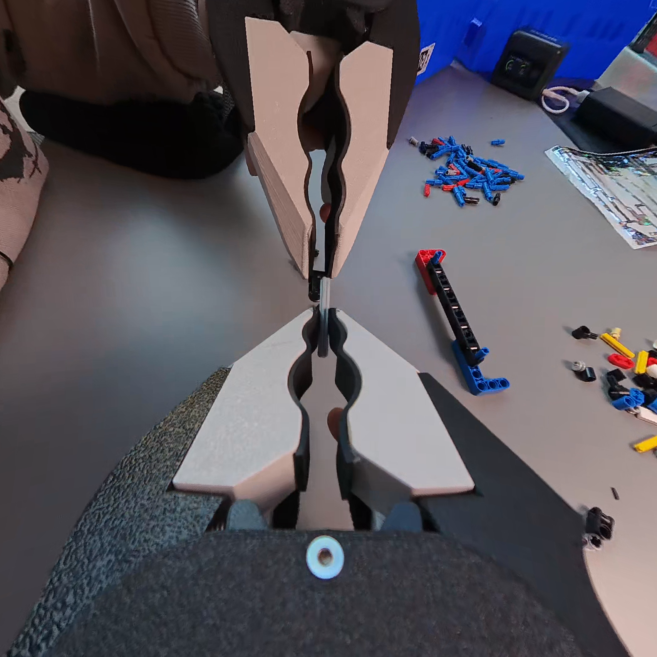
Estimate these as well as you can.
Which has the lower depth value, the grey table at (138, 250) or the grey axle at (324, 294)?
It's the grey axle.
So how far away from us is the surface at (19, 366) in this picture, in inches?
I'd say 6.5 inches.
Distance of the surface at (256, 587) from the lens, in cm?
About 4.5 centimeters.
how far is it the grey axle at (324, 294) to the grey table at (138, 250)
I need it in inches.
6.2 inches
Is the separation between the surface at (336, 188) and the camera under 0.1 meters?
no
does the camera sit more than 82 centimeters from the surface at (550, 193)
no
